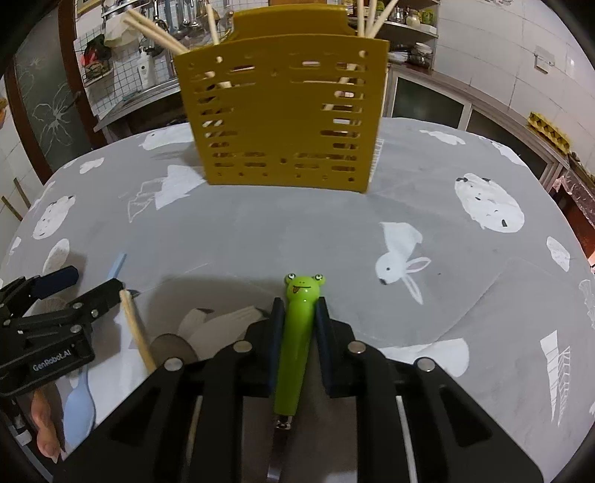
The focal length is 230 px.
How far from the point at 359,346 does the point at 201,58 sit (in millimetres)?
194

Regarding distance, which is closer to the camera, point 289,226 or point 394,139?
point 289,226

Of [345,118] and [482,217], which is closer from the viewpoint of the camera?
[345,118]

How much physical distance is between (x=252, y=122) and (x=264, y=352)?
155mm

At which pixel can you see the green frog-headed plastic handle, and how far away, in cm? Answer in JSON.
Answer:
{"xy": [294, 342], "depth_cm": 10.5}

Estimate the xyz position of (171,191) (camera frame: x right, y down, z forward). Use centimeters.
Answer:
(-12.7, -5.3, 20.0)

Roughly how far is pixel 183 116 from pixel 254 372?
42.20 inches

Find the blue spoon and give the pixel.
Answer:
(80, 401)

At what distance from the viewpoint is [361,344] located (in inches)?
3.04

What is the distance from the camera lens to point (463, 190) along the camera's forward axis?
7.58 inches

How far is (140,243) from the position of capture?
16.2 centimetres

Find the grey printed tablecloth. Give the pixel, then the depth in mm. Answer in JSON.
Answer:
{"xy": [260, 230], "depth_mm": 167}

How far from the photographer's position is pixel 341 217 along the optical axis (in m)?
0.173

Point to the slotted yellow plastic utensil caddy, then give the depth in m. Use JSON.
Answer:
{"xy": [283, 112], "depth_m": 0.145}

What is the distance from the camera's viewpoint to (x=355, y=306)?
0.129 metres

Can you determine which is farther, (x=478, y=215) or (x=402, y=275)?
(x=478, y=215)

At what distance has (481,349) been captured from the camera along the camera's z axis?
0.101 meters

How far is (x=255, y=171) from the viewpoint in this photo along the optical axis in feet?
0.626

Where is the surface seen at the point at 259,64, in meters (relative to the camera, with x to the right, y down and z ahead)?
(-0.026, -0.119, 0.117)

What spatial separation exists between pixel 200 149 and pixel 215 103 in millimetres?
48

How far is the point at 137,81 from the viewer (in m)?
0.831
